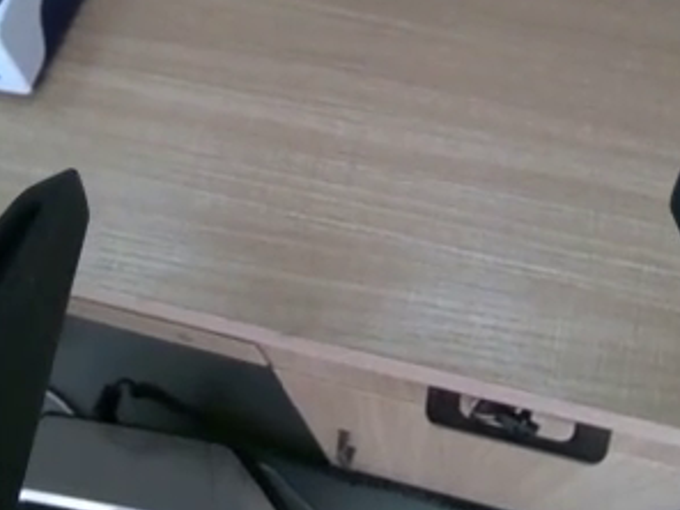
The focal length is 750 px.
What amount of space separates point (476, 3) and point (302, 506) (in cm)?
81.8

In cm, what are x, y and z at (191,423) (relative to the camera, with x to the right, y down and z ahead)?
(-20.6, 23.2, 104.3)

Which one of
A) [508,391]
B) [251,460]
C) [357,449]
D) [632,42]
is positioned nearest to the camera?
[508,391]

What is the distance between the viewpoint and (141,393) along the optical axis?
1060mm

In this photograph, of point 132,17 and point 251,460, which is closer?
point 132,17

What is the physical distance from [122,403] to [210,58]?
0.734m

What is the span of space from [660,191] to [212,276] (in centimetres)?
24.3

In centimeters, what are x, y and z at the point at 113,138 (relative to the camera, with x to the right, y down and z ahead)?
(-13.2, -6.8, 43.0)

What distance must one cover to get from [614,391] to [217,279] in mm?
205

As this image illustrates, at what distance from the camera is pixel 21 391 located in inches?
3.73

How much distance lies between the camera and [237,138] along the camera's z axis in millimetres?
426

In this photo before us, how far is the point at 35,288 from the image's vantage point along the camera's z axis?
0.329 ft

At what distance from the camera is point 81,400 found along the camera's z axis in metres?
1.066

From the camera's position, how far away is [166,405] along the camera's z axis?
1.056 metres

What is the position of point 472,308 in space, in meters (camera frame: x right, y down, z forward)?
(0.067, 0.027, 0.384)

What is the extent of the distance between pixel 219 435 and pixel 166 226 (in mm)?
685

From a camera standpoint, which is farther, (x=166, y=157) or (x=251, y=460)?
(x=251, y=460)

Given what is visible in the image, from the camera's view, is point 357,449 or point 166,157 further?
point 357,449

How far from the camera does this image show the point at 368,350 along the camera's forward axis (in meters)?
0.377

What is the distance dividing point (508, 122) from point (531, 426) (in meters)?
0.168

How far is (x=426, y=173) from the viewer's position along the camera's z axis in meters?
0.413

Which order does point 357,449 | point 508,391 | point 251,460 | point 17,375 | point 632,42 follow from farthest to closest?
point 251,460 > point 357,449 > point 632,42 > point 508,391 > point 17,375

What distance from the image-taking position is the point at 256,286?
1.286 feet
